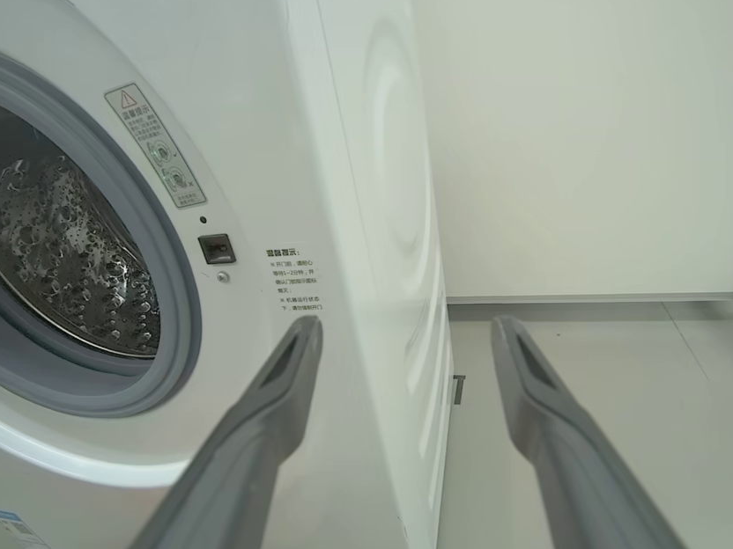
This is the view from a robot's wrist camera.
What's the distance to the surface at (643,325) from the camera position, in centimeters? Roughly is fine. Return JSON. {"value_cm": 89}
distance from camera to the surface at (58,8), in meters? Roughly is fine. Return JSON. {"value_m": 0.26}
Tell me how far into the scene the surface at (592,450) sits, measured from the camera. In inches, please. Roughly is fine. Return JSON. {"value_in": 3}
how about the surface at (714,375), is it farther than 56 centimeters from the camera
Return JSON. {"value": true}
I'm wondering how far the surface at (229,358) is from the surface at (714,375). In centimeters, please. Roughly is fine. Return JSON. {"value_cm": 83}
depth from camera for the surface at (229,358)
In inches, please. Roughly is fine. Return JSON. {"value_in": 14}
